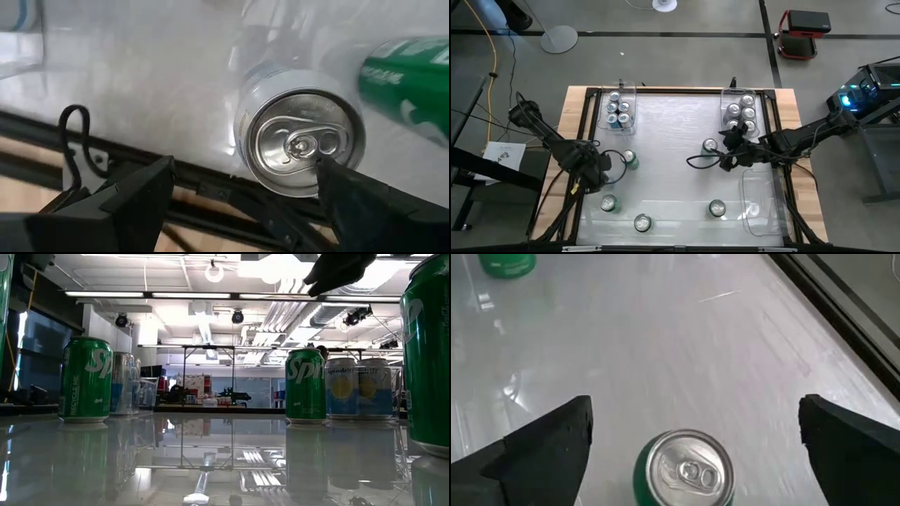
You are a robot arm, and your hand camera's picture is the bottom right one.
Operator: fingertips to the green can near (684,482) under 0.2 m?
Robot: yes
